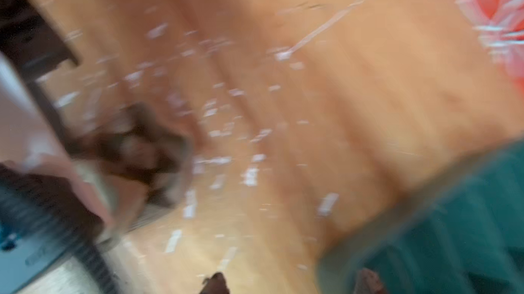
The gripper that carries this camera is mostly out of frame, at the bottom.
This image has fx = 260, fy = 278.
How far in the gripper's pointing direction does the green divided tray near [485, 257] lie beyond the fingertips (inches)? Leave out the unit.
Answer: 5.2
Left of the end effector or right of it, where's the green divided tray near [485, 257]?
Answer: right
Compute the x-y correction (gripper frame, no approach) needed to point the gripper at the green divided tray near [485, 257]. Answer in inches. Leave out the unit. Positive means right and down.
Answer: [8.4, 5.8]
